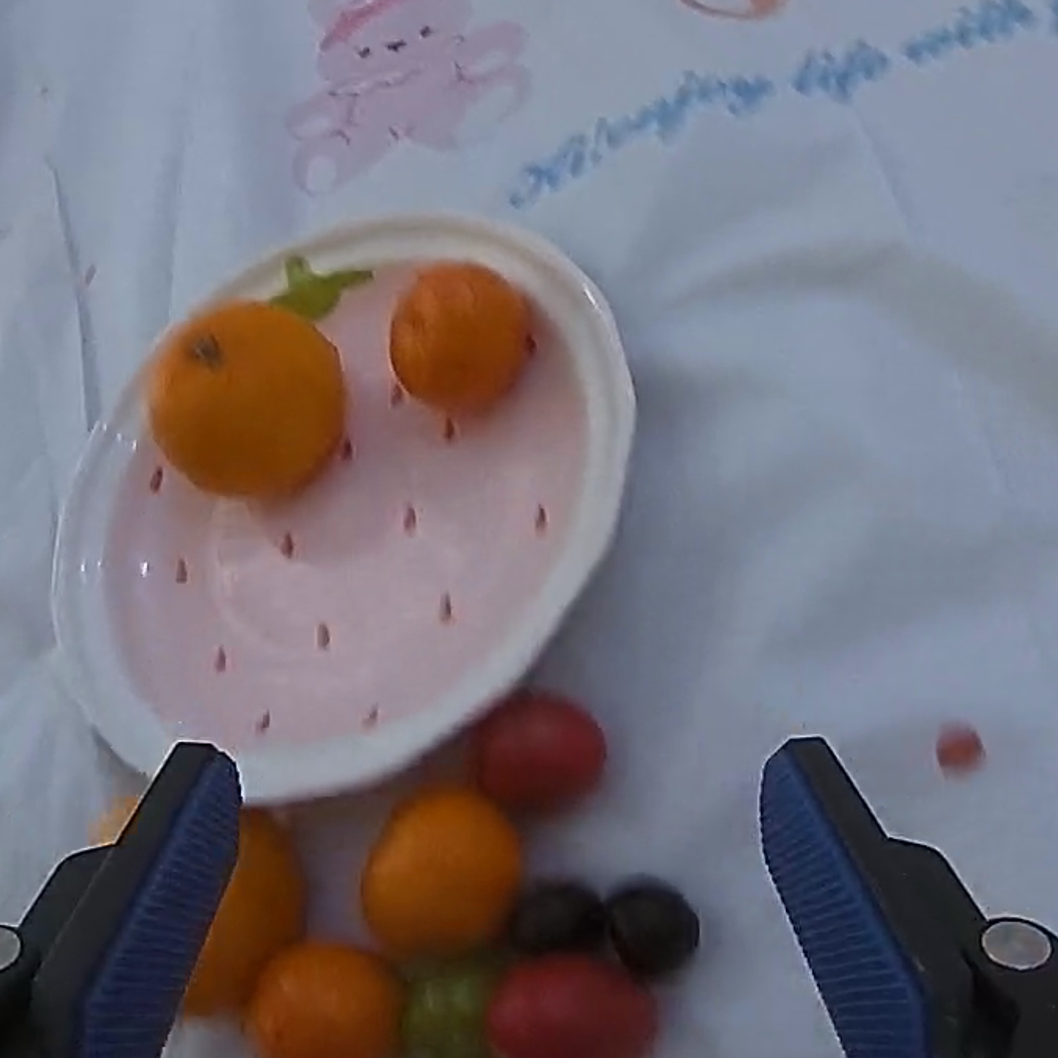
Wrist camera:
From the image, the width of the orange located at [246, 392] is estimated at six centimetres.
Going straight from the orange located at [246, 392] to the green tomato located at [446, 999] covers eighteen centimetres.
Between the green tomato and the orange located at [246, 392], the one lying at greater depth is the orange.
